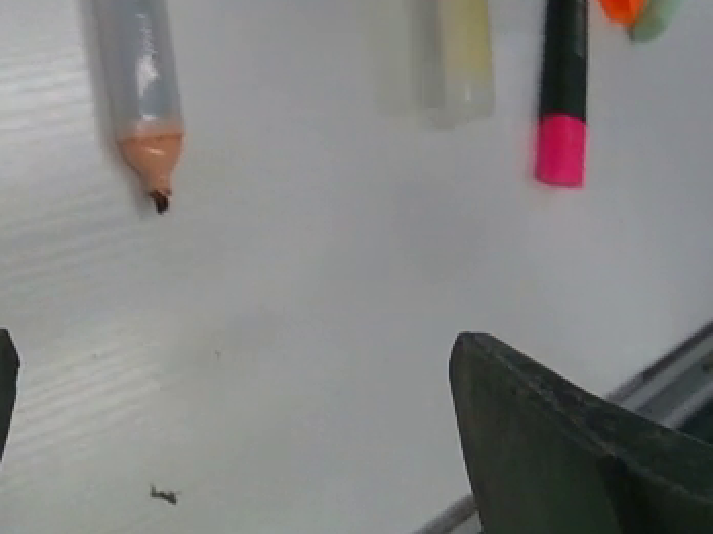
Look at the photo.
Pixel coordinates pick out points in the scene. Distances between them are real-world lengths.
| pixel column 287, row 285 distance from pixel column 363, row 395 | 6.1 centimeters |
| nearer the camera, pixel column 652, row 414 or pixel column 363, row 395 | pixel column 363, row 395 |
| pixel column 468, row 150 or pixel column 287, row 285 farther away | pixel column 468, row 150 |
